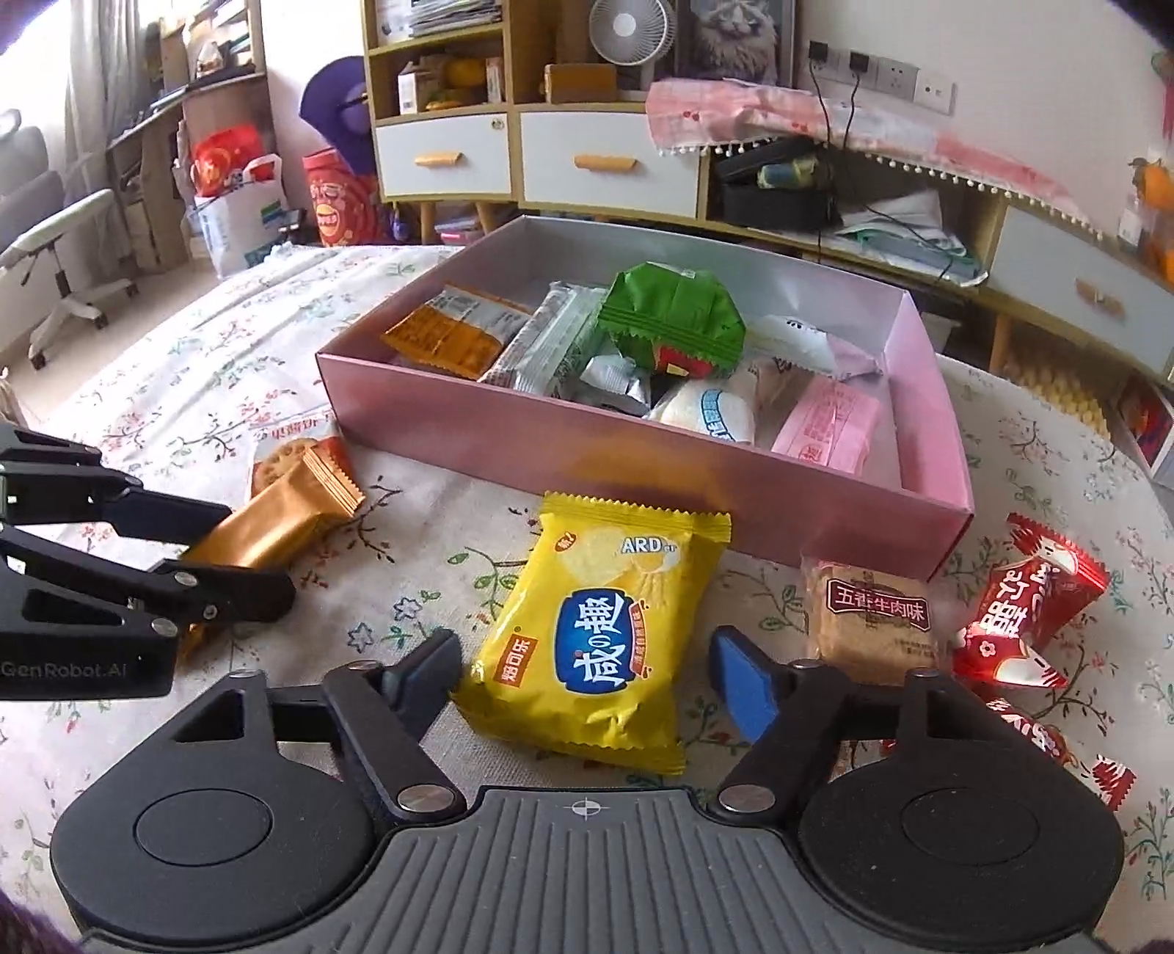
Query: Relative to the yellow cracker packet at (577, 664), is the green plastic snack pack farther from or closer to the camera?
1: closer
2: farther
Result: 2
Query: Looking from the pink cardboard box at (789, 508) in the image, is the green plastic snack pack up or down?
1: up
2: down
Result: 1
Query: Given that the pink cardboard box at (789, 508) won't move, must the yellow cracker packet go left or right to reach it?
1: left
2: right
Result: 2
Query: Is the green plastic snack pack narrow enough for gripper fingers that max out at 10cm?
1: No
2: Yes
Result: 2
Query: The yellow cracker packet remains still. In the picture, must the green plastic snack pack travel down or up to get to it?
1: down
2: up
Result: 1
